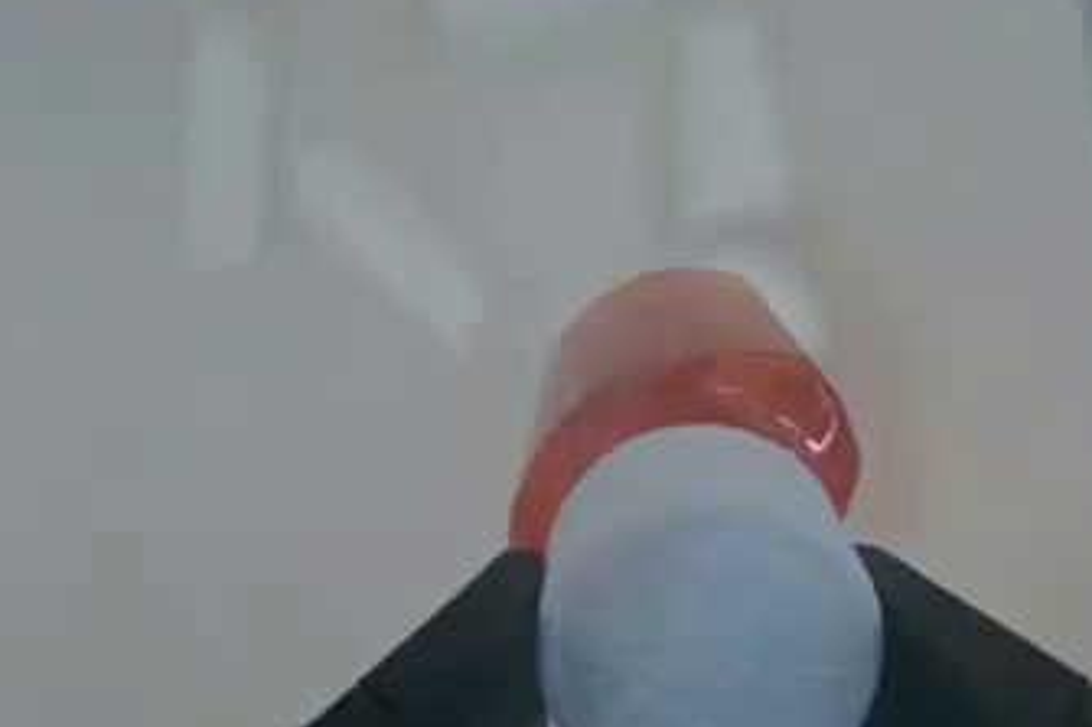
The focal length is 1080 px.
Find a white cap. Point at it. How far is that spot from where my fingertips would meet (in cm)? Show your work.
Where the fingertips would meet: pixel (669, 626), depth ≈ 10.9 cm
White cap: pixel (708, 604), depth ≈ 8.8 cm
Forward = object depth − fingertip depth = 8.8 − 10.9 = -2.1 cm
Right of the fingertips ≈ 0.1 cm
Down from the fingertips ≈ -0.5 cm
Straight-line distance = √(forward² + right² + down²) = √((-2.1)² + 0.1² + (-0.5)²) = 2.2 cm
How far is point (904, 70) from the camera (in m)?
0.376
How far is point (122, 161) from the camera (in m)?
0.342
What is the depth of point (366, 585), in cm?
34.5
